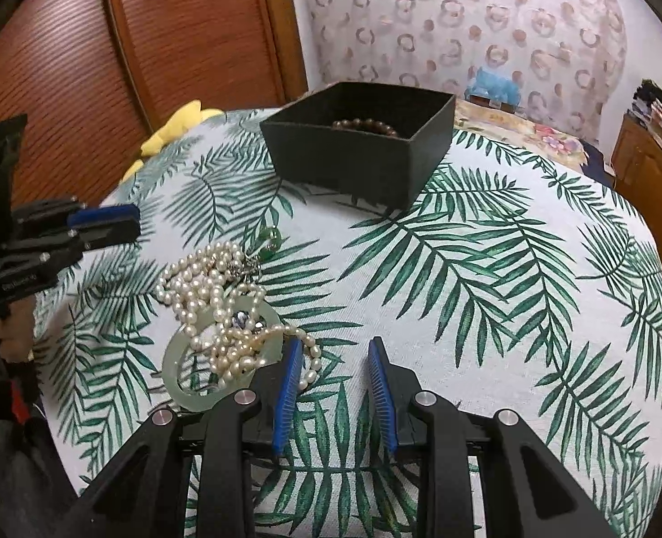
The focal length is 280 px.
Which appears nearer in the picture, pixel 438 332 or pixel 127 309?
pixel 438 332

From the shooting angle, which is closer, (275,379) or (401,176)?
(275,379)

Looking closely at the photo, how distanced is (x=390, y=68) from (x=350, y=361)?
7.204 ft

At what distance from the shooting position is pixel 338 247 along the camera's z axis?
177 millimetres

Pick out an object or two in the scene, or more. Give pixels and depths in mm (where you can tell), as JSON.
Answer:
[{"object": "wooden wardrobe", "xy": [156, 41]}, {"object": "pearls", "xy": [211, 288], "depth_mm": 167}]

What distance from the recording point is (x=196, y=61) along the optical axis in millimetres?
751

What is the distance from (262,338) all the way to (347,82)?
26.7 centimetres

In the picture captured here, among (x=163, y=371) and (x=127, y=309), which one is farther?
(x=127, y=309)

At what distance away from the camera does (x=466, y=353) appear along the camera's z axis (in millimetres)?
122

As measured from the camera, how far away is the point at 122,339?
156 millimetres

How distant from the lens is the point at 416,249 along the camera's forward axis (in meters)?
0.168

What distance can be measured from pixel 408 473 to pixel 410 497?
0.46 inches

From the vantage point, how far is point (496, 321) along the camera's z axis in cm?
12.9

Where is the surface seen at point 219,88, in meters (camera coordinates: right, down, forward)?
(-0.466, -0.756, 0.906)

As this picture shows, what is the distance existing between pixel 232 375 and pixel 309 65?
2.531 meters

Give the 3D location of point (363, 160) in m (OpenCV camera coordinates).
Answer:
(0.021, -0.072, 0.173)

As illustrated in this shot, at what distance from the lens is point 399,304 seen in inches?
5.75

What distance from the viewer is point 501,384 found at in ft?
0.355
